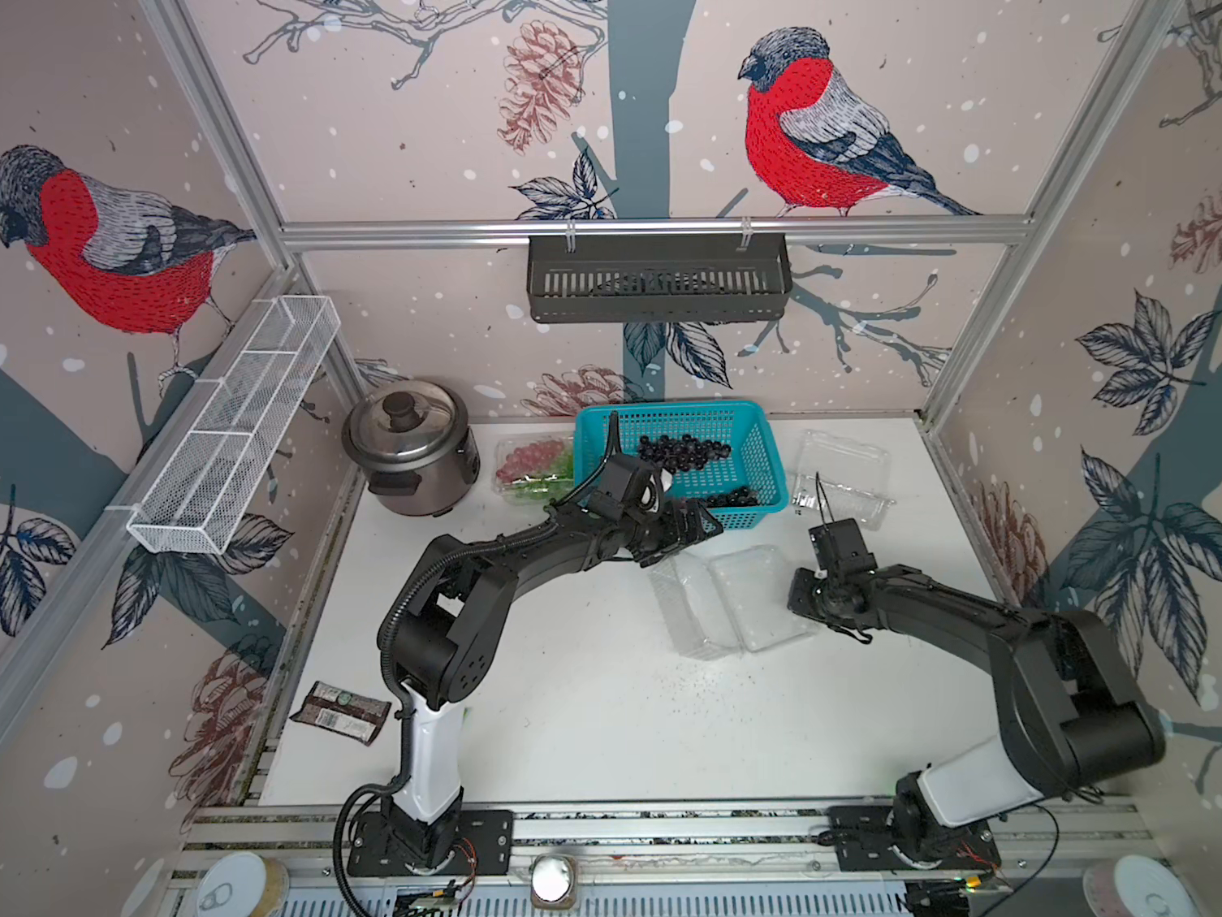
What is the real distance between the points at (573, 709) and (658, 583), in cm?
22.1
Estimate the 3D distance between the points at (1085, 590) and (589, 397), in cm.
89.2
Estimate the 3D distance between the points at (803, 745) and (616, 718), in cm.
26.5
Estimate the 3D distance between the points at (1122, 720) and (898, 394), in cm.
86.5
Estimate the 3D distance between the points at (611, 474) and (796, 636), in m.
0.422
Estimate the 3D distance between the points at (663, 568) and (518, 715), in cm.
30.1
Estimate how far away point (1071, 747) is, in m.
0.444
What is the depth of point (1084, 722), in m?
0.458
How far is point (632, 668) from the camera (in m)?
0.902
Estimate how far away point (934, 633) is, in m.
0.593
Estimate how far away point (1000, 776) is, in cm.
52.8
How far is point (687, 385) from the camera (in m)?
1.236
